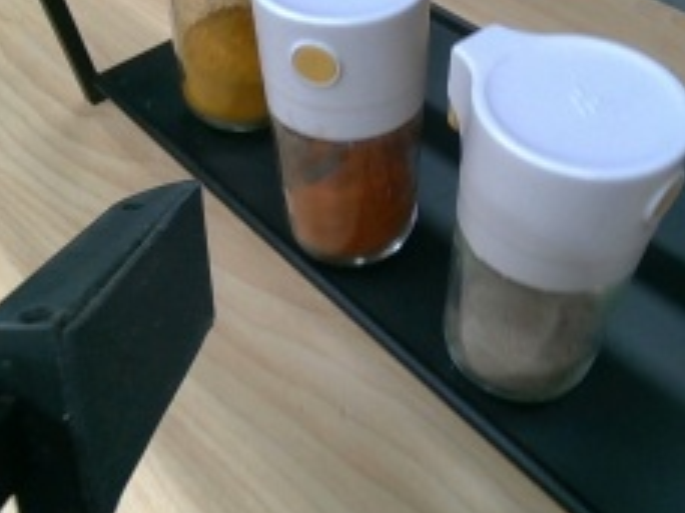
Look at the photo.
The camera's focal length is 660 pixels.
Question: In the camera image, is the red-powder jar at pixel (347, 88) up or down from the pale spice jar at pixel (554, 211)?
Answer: up

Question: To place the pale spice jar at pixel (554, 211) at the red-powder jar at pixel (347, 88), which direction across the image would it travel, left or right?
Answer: left

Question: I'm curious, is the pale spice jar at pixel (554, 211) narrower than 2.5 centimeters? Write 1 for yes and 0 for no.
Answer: 0

